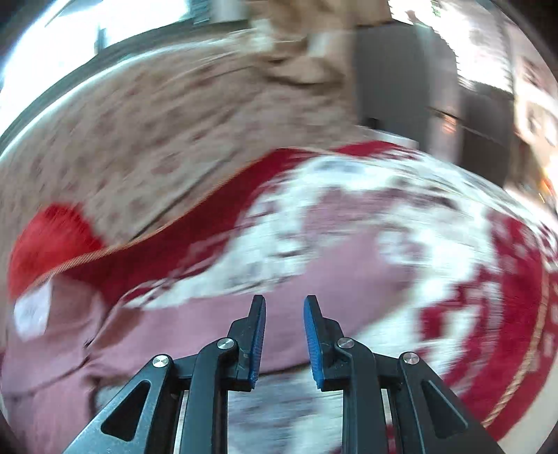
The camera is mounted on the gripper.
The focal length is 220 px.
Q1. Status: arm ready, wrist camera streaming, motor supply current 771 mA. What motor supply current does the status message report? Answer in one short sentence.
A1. The motor supply current is 771 mA.

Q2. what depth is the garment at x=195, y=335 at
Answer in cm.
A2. 20.7 centimetres

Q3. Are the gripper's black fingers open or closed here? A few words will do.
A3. They are open.

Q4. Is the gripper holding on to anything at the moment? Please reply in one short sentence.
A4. The gripper isn't holding anything.

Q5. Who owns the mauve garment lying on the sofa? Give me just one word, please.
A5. Unknown

